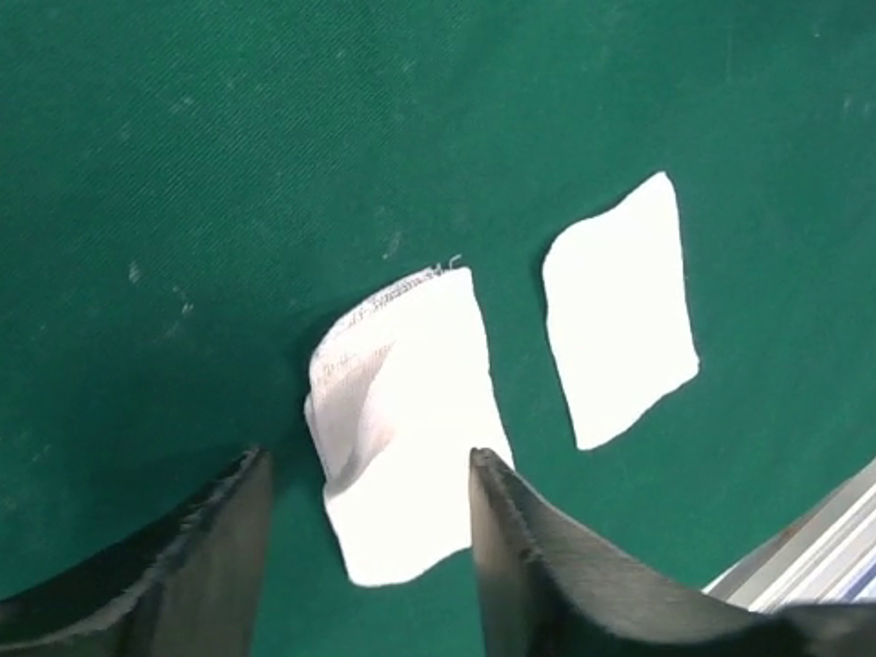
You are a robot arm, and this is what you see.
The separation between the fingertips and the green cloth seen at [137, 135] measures 76 mm.
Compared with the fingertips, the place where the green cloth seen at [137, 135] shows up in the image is higher.
